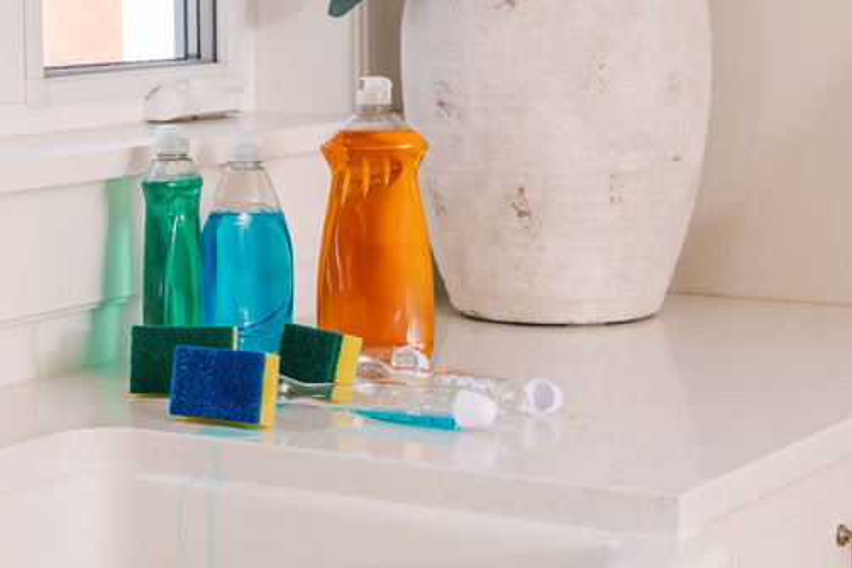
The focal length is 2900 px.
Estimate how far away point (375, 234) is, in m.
2.744
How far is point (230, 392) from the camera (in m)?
2.506
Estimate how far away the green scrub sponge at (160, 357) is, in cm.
259.9
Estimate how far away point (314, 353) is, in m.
2.567
